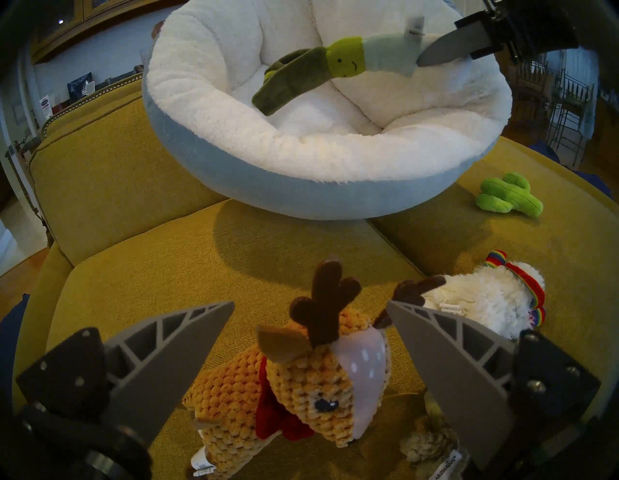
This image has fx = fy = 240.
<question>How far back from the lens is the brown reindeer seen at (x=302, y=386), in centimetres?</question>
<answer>10.0</answer>
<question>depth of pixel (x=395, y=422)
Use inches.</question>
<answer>6.5</answer>
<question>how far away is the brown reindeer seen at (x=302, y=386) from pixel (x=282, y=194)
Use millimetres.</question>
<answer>172</answer>
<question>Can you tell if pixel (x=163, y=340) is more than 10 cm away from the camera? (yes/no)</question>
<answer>No.</answer>
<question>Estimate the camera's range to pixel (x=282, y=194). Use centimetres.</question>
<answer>23.0</answer>
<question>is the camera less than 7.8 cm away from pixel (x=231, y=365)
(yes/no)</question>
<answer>No.</answer>
